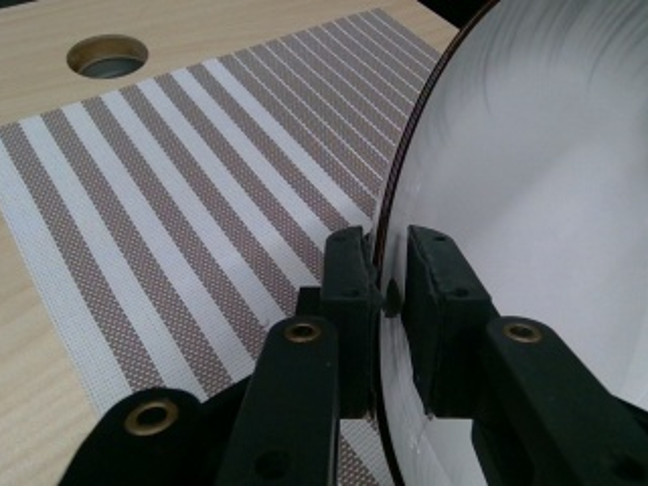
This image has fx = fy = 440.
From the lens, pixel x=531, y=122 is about 14.1 cm away.
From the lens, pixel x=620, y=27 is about 13.0 cm away.
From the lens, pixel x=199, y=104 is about 27.8 cm away.
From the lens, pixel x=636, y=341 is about 16.2 cm away.
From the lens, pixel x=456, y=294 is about 7.7 cm away.
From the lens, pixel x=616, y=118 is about 15.4 cm away.
